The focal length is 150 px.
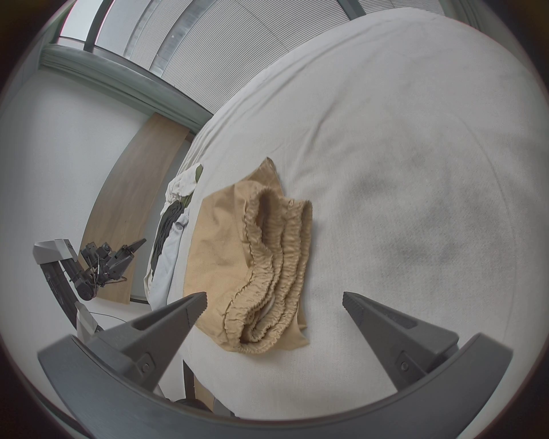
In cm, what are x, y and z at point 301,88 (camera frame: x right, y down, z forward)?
(6.2, -29.9, 26.2)

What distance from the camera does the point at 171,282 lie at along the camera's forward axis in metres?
0.40

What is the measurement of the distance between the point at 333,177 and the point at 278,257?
0.10 meters

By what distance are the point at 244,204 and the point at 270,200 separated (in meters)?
0.05

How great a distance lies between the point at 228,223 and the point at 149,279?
31.97 inches

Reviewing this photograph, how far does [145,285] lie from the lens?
61.9 cm

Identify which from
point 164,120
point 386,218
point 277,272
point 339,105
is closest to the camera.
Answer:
point 386,218

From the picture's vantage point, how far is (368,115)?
0.14 meters

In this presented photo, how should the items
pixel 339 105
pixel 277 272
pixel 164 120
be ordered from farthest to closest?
pixel 164 120 → pixel 339 105 → pixel 277 272

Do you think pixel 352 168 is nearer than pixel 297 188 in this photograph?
Yes

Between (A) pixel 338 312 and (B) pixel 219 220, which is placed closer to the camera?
(A) pixel 338 312

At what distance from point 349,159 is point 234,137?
37.9cm

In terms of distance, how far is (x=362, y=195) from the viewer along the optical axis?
0.12 m

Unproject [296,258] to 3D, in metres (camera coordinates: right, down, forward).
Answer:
(0.020, 0.033, 0.127)

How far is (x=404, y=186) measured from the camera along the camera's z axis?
0.10 meters

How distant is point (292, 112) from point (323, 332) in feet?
1.10

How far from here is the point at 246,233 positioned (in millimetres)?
153

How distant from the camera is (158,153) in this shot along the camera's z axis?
0.92 metres

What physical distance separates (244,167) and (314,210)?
199mm

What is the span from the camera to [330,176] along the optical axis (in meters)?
0.15

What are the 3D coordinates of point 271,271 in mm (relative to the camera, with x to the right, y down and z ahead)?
(-3, 46, 130)

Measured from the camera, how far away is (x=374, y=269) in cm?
9.6

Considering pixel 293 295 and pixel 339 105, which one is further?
pixel 339 105
